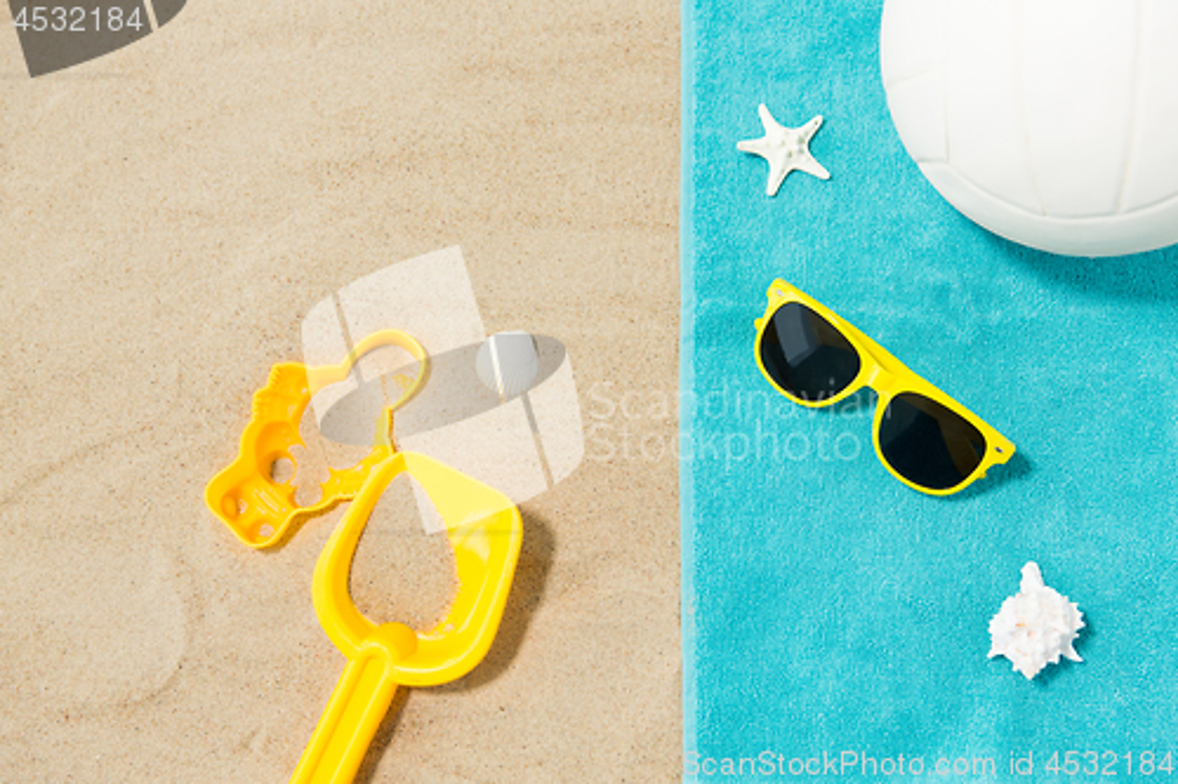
What would a ruler say the yellow sunglasses frame is, lengthwise? Answer in mm. A rough figure will do. Tell me briefly.
=> About 143 mm.
Planning a pinch grasp on the yellow plastic toy near x=401, y=643: how wide is it? Answer in mm. A rough figure will do. Tell me briefly.
=> The yellow plastic toy near x=401, y=643: about 100 mm.
Could you tell me whether the white starfish would fit into a gap 20 mm wide?
=> no
With the gripper opened to 110 mm, will the dark tinted lens near x=929, y=443 fit between the fingers?
=> yes
Could a parallel gripper set to 30 mm close around the white seashell?
=> no
Guess the length of the yellow sunglasses. Answer in mm. A rough figure will do. Tell me briefly.
=> That's around 140 mm.
camera to the yellow sunglasses distance pls
Answer in mm. A rough figure will do. Tell me briefly.
=> Approximately 505 mm.
